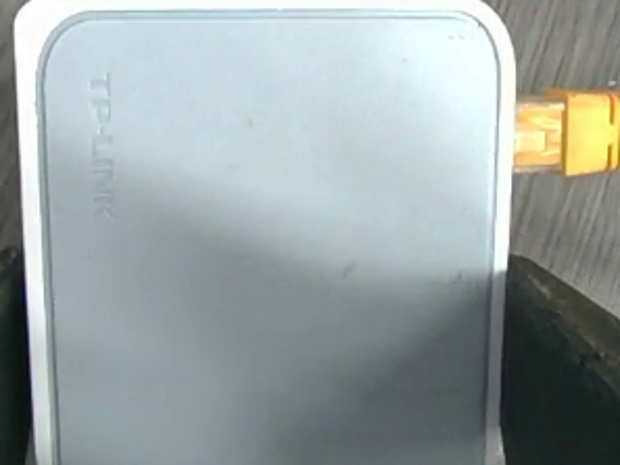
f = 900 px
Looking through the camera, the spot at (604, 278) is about 9.1 in away.
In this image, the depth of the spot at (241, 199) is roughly 4.8 in.
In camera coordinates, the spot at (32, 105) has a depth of 4.5 in.
